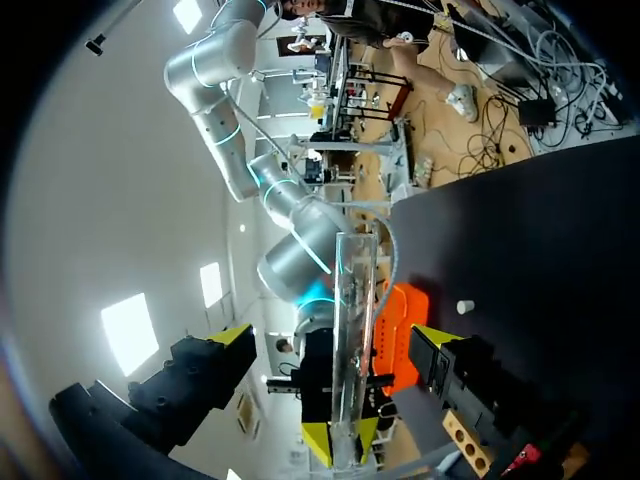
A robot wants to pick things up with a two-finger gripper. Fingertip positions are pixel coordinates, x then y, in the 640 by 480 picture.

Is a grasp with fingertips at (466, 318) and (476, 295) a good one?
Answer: Yes

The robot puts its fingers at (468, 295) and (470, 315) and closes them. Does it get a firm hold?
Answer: Yes

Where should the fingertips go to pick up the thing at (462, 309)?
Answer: [[468, 293], [471, 317]]

